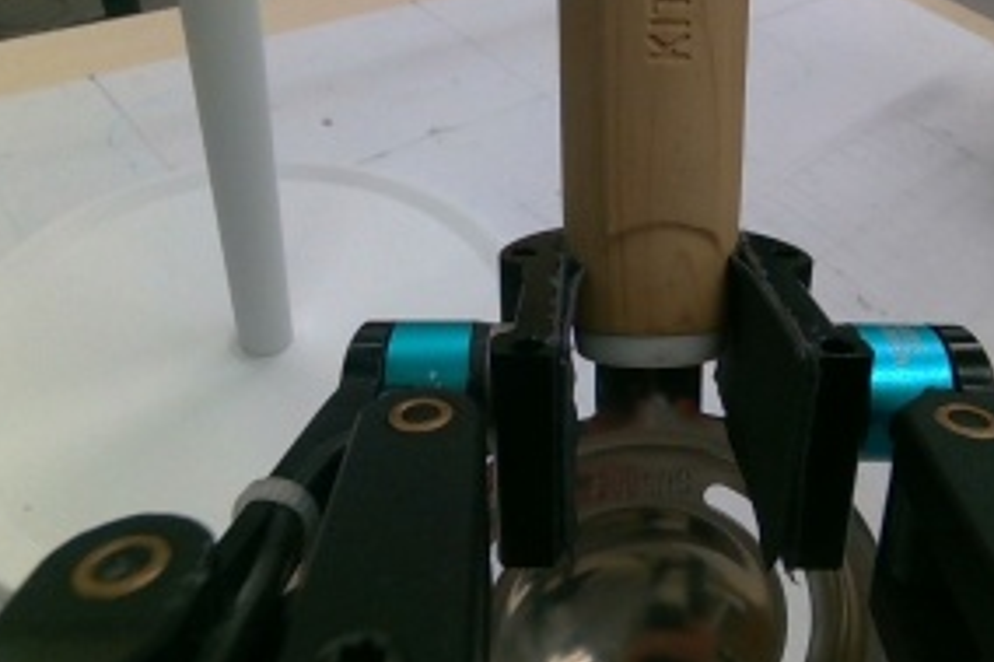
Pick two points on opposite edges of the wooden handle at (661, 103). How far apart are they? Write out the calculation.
Real span ≈ 2.3 cm
Edges: (561, 103), (743, 103)
Span in pixels = 743 - 561 = 182 px
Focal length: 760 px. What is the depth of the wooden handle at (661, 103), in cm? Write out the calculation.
Distance from the camera = focal length × real span / span in pixels = 760 × 2.3 / 182 = 9.6 cm
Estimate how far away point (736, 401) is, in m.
0.098
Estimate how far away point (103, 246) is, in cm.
29.5
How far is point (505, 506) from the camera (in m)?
0.078
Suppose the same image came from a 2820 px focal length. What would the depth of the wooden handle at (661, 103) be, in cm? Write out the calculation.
Distance from the camera = focal length × real span / span in pixels = 2820 × 2.3 / 182 = 35.6 cm
